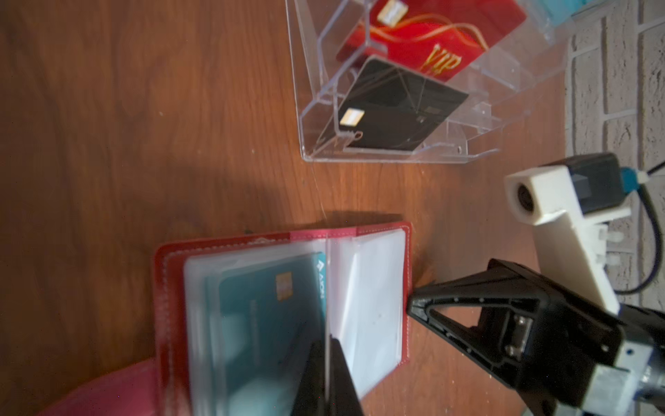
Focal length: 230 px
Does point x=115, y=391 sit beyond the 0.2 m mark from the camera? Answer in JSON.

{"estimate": false}

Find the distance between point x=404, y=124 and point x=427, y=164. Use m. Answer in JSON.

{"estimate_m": 0.082}

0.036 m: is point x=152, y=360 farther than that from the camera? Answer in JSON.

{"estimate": true}

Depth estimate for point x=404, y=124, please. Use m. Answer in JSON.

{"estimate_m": 0.134}

